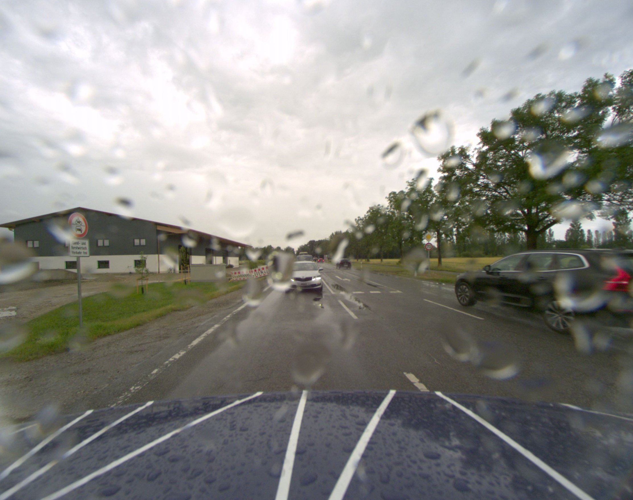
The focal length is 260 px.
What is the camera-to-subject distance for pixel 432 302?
910 centimetres

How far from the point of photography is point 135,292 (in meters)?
16.8

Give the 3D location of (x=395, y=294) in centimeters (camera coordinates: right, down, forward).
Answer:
(339, 194, 1111)

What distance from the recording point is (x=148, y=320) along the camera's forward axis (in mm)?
7654

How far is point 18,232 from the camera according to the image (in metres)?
39.1

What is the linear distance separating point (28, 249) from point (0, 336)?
48060mm

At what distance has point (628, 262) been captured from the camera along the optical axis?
13.8 ft

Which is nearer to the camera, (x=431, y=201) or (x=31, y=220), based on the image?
(x=431, y=201)

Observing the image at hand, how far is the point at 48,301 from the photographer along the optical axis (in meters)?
14.1

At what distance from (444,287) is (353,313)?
354 inches

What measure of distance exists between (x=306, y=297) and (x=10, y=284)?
31.5 m

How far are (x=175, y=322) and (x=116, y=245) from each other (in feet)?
141

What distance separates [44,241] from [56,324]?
46.2 m

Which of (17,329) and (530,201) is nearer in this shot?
(17,329)

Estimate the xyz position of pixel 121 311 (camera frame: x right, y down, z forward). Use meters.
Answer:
(-8.53, 2.70, 10.84)

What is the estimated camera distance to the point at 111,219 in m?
40.0

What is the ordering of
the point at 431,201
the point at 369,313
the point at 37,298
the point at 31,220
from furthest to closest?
the point at 31,220 > the point at 431,201 > the point at 37,298 > the point at 369,313

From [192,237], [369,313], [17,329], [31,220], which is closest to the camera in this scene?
[369,313]

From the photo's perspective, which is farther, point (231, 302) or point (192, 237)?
point (192, 237)

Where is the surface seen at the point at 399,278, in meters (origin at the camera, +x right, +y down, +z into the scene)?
(6.35, 2.22, 19.94)

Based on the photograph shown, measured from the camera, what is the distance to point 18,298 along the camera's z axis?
15.7 metres

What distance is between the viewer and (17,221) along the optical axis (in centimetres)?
3813

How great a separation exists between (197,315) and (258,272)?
23.9 metres
